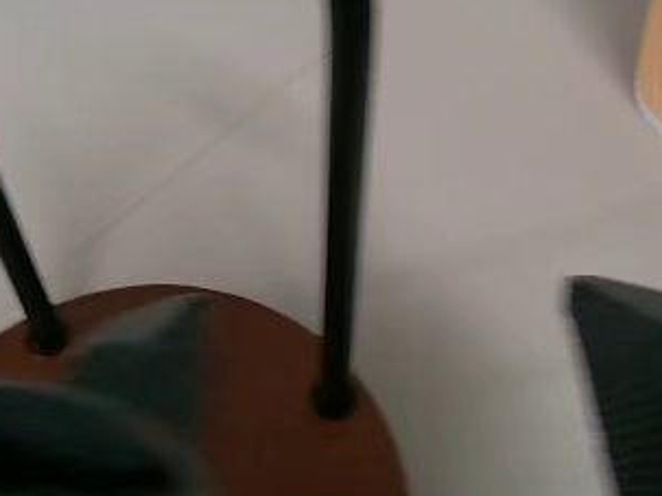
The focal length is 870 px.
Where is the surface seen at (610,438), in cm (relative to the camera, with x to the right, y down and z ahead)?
(2.9, 2.0, 9.3)

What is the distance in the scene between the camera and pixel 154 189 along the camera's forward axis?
0.236 meters

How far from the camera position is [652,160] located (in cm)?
24.8

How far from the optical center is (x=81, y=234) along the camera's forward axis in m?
0.225

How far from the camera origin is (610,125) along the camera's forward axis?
10.06 inches

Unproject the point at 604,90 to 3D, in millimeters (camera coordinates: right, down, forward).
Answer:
(82, -48, 263)

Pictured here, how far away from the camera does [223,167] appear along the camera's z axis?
0.792 ft

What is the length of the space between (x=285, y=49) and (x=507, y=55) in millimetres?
71

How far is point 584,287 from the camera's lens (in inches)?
4.15

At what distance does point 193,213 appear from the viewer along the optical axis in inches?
9.10

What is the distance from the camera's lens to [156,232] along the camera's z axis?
226mm

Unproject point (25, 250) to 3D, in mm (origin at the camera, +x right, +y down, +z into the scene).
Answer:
(-54, 0, 150)

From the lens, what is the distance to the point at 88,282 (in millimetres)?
215
